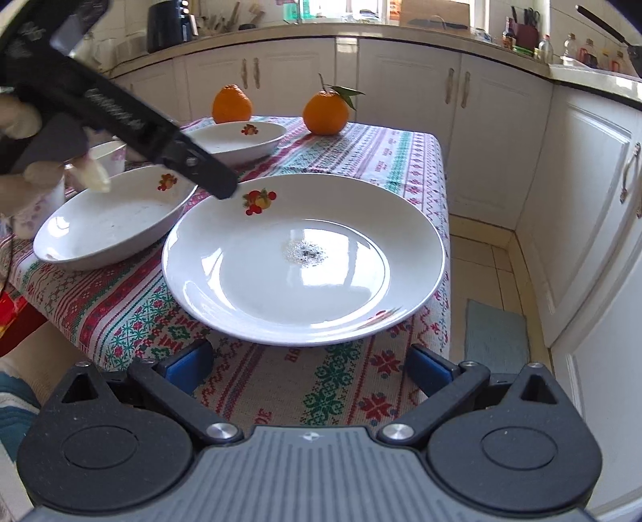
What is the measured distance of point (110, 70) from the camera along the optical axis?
3.796 feet

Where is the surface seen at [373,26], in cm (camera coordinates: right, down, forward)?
(22.0, -87.5, 76.1)

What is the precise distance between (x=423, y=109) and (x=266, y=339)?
1.134m

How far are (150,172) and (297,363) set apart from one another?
0.287 metres

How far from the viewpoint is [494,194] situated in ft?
3.389

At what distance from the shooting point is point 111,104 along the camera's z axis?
9.2 centimetres

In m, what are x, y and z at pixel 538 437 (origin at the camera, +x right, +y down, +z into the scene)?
(0.049, 0.034, 0.043)

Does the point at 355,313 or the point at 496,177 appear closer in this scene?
the point at 355,313

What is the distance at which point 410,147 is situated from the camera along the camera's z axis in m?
0.448

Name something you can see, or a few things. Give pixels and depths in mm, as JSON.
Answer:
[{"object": "patterned tablecloth", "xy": [120, 304], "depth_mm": 181}, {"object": "large white plate", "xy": [301, 261], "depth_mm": 213}]

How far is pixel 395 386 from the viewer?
0.463 feet

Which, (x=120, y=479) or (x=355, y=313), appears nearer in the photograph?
(x=120, y=479)

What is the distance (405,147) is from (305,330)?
1.326 feet

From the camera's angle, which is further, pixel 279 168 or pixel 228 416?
pixel 279 168

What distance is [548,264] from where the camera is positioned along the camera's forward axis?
0.729m

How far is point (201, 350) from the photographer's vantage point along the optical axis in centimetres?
11.7

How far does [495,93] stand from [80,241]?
1.222m

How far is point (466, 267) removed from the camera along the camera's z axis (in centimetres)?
106.2
